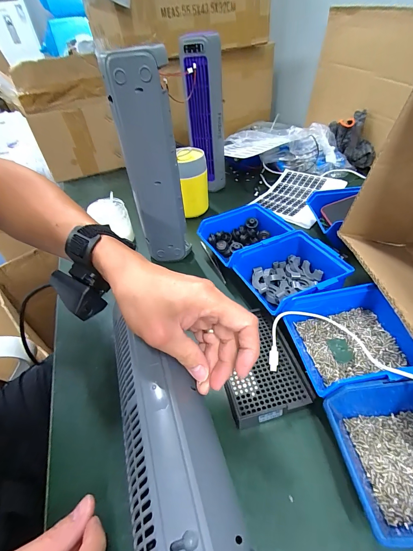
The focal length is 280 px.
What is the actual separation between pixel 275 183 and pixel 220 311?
580mm

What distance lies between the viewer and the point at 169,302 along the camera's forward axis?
0.766 ft

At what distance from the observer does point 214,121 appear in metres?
0.64

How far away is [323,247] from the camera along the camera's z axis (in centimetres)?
42.1

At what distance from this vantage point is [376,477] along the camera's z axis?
9.86 inches

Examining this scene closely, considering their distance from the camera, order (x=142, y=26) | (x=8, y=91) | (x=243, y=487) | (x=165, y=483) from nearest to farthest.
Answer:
(x=165, y=483), (x=243, y=487), (x=8, y=91), (x=142, y=26)

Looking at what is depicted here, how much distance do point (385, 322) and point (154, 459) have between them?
0.31m

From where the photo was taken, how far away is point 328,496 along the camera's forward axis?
0.25m

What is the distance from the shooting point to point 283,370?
330 millimetres

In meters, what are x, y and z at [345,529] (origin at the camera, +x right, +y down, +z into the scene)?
(0.118, 0.216, 0.235)

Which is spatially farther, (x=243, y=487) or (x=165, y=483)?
(x=243, y=487)

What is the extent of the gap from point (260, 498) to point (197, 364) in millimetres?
137

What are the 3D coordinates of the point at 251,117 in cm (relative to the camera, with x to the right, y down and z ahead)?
(17.0, -59.8, 104.0)

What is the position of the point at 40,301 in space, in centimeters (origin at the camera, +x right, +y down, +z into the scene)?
(-51.4, 8.1, 85.4)

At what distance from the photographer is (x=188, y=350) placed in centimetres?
25.7

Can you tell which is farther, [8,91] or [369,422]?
[8,91]

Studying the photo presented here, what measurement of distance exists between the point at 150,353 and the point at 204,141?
56.8cm

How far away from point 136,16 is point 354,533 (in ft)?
3.61

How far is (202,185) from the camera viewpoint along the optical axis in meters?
0.59

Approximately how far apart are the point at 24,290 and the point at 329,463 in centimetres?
107.8

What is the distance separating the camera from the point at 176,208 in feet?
1.52

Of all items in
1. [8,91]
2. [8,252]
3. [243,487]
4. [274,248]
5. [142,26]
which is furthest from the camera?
[8,252]

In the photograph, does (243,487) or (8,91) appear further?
(8,91)
